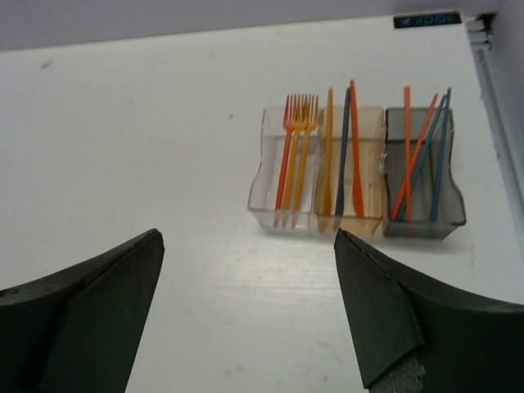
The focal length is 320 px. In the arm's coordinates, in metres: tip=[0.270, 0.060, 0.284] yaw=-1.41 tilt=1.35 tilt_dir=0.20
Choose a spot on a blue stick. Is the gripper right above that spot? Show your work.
Blue stick: at (434, 213)
Where the gripper would land: (299, 312)
Offset right in the picture ≈ 0.179 m
Offset up in the picture ≈ 0.116 m
Picture right, in the arm's axes = (cos(yaw), sin(yaw)) = (cos(-1.41), sin(-1.41)) = (0.160, -0.987)
Picture up, in the arm's axes = (-sin(yaw), cos(yaw)) = (0.987, 0.160)
Move = offset right * picture right + offset up * picture up = 0.179 * (0.160, -0.987) + 0.116 * (0.987, 0.160) = (0.143, -0.158) m
Target = tip + move = (0.270, 0.060) + (0.143, -0.158) = (0.413, -0.098) m
Length of the move = sqrt(0.143^2 + (-0.158)^2) = 0.213 m
Lined up (within 0.02 m)? 0.213 >= 0.02, so no
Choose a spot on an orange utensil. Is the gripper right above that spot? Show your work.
Orange utensil: at (357, 186)
Where the gripper would land: (299, 312)
Offset right in the picture ≈ 0.087 m
Offset up in the picture ≈ 0.156 m
Picture right, in the arm's axes = (cos(yaw), sin(yaw)) = (cos(-1.41), sin(-1.41)) = (0.160, -0.987)
Picture up, in the arm's axes = (-sin(yaw), cos(yaw)) = (0.987, 0.160)
Move = offset right * picture right + offset up * picture up = 0.087 * (0.160, -0.987) + 0.156 * (0.987, 0.160) = (0.168, -0.061) m
Target = tip + move = (0.270, 0.060) + (0.168, -0.061) = (0.438, -0.001) m
Length of the move = sqrt(0.168^2 + (-0.061)^2) = 0.179 m
Lined up (within 0.02 m)? 0.179 >= 0.02, so no
